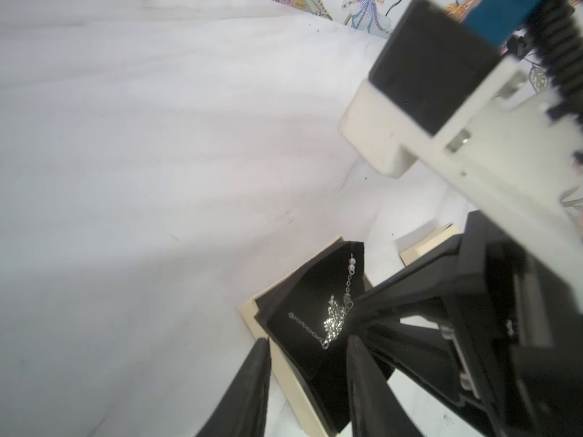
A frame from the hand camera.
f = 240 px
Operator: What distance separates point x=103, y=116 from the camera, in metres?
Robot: I'd say 0.194 metres.
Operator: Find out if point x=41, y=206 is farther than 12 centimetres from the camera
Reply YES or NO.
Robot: YES.
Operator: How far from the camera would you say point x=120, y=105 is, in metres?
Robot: It's roughly 0.203 metres from the lens.
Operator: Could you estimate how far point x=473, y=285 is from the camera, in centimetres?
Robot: That's 7.5 centimetres.
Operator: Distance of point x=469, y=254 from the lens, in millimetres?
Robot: Somewhere near 86 millimetres.
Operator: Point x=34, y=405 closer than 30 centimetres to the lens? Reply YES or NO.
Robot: YES.
